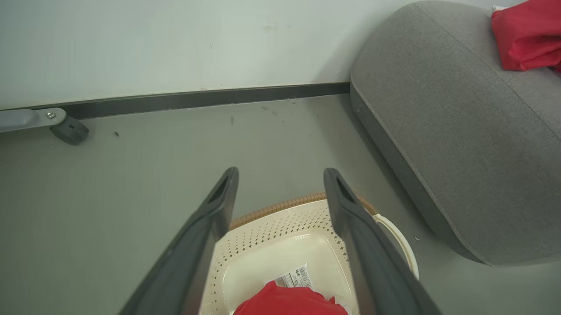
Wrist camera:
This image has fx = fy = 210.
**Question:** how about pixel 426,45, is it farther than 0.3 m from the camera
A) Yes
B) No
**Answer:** A)

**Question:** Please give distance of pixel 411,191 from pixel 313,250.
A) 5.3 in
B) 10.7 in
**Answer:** B)

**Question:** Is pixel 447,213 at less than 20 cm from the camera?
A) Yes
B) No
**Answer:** B)

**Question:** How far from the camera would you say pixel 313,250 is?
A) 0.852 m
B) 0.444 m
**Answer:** B)

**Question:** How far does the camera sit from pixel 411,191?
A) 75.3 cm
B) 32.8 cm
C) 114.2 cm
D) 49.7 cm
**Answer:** D)

